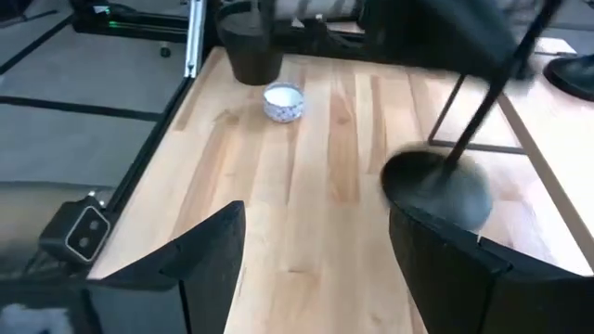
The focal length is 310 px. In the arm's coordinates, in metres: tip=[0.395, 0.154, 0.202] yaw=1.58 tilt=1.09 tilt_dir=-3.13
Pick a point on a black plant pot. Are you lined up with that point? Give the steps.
Black plant pot: pixel (252, 46)
Going straight down, the gripper lands: below the picture
Offset right in the picture ≈ -0.075 m
Offset up in the picture ≈ 0.370 m
Picture right, in the arm's axes = (cos(yaw), sin(yaw)) = (cos(1.58), sin(1.58)) = (-0.009, 1.000)
Picture up, in the arm's axes = (-sin(yaw), cos(yaw)) = (-1.000, -0.009)
Move = offset right × picture right + offset up × picture up = -0.075 × (-0.009, 1.000) + 0.370 × (-1.000, -0.009) = (-0.369, -0.078) m
Goal = tip + move = (0.395, 0.154) + (-0.369, -0.078) = (0.026, 0.076) m
Length of the move = √((-0.369)² + (-0.078)²) = 0.377 m
Lined up (within 0.02 m)? 0.377 ≥ 0.02, so no
